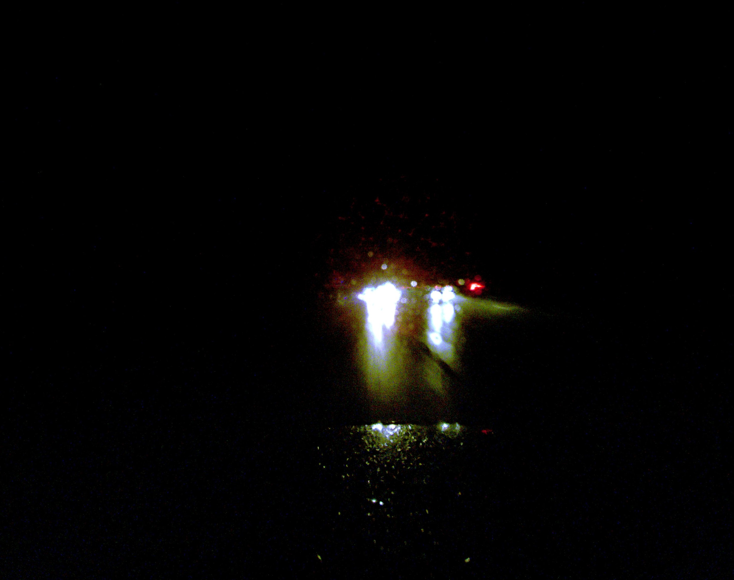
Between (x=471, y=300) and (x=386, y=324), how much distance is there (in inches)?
637

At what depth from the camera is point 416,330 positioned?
32.0 ft

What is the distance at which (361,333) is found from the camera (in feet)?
31.5

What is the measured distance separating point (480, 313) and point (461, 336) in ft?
26.5

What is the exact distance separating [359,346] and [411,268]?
5.09m

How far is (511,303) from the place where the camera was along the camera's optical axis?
18516mm

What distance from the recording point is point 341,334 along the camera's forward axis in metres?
9.44

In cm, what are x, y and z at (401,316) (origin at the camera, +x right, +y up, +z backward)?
(184, -134, -1446)

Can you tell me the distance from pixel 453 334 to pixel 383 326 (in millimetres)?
3170

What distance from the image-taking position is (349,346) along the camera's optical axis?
24.4ft

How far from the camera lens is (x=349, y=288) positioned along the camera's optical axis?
216 feet

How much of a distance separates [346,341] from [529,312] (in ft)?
40.6

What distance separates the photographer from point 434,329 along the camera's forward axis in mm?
10142

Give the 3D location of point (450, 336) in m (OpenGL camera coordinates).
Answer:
(2.76, -1.44, -8.60)

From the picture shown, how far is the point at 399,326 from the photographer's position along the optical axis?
36.6 feet

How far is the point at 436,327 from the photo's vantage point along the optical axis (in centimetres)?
1039

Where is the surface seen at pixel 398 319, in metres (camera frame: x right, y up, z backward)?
(1.57, -1.38, -13.29)
